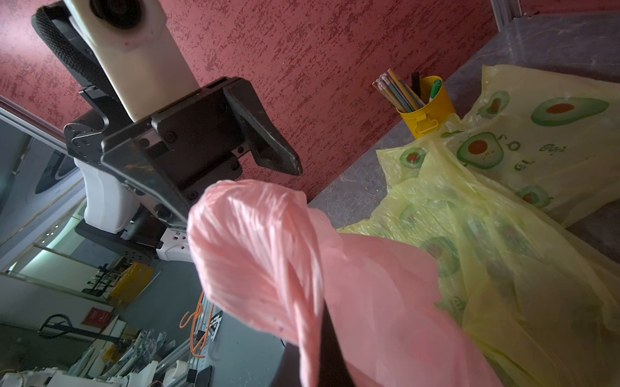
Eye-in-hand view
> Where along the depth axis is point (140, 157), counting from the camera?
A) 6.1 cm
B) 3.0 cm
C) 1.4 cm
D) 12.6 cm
D)
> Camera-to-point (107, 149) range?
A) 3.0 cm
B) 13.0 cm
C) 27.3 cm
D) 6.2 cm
B)
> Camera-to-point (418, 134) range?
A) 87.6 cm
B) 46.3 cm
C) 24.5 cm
B)
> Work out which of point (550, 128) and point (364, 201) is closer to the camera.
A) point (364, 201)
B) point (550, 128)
B)
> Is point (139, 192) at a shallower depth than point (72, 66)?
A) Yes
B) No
A)
